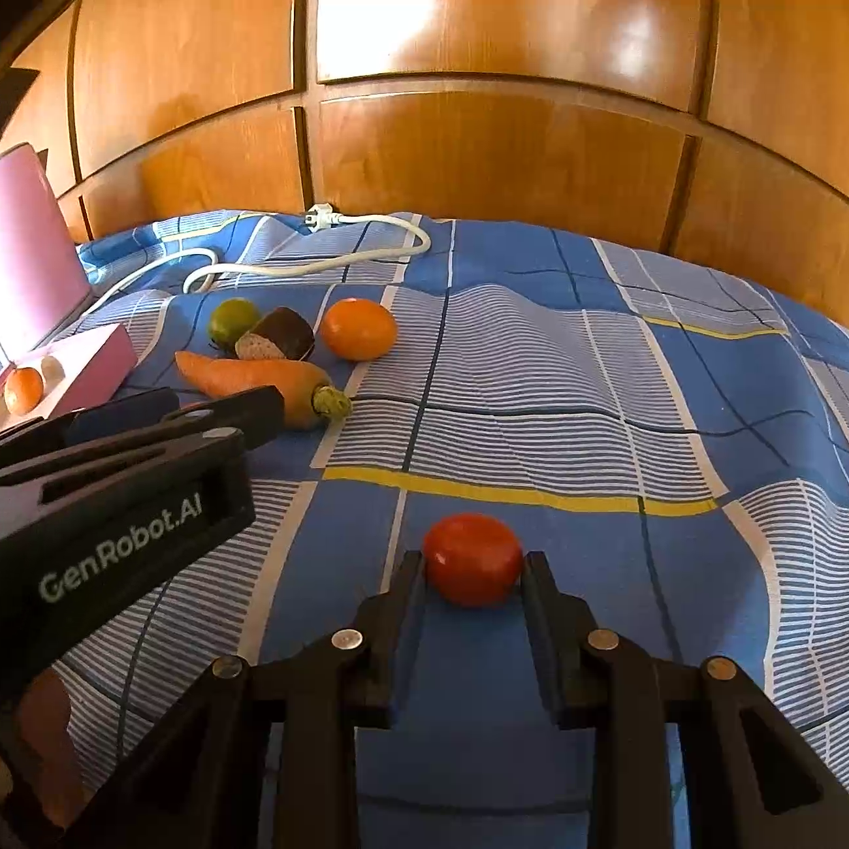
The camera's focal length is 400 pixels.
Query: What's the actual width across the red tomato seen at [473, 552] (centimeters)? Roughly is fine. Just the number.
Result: 3
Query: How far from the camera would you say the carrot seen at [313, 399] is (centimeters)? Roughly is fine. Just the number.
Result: 16
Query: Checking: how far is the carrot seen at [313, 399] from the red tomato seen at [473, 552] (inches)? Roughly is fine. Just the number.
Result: 4
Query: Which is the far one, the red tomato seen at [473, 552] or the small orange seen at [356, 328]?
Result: small orange
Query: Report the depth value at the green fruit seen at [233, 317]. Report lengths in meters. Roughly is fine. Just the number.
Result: 0.19
